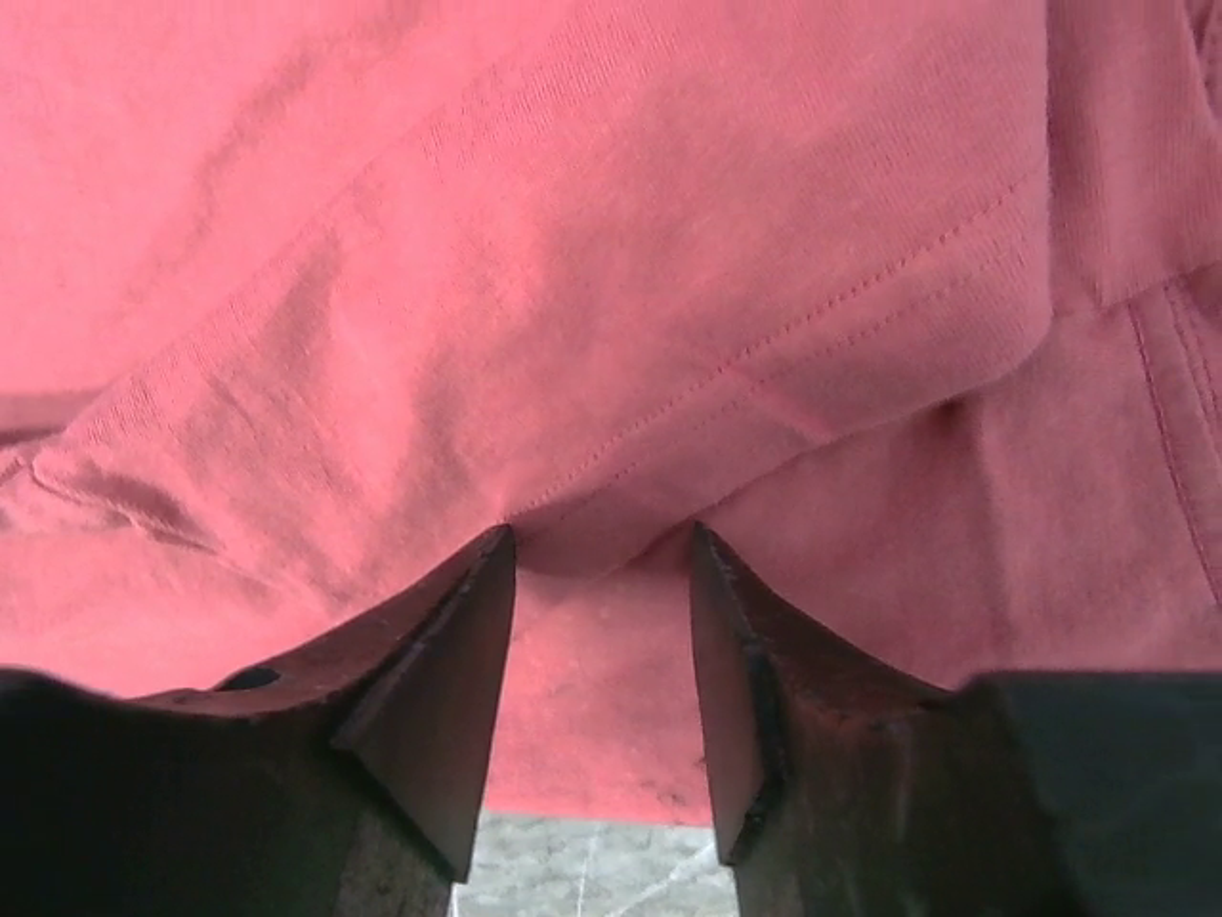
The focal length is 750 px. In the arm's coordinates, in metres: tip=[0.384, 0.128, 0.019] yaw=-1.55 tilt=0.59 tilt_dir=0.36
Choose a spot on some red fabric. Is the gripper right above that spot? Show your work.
Red fabric: at (842, 285)
Spot straight below the gripper: (599, 547)
Gap right in the picture ≈ 0.041 m
Gap up in the picture ≈ 0.052 m
Picture right, in the arm's axes = (cos(yaw), sin(yaw)) = (cos(-1.55), sin(-1.55)) = (0.021, -1.000)
Picture up, in the arm's axes = (-sin(yaw), cos(yaw)) = (1.000, 0.021)
Move = gap right × picture right + gap up × picture up = 0.041 × (0.021, -1.000) + 0.052 × (1.000, 0.021) = (0.053, -0.040) m
Target = tip + move = (0.384, 0.128) + (0.053, -0.040) = (0.437, 0.088) m
Length of the move = √(0.053² + (-0.040)²) = 0.066 m
Lined up (within 0.02 m)? 0.066 ≥ 0.02, so no
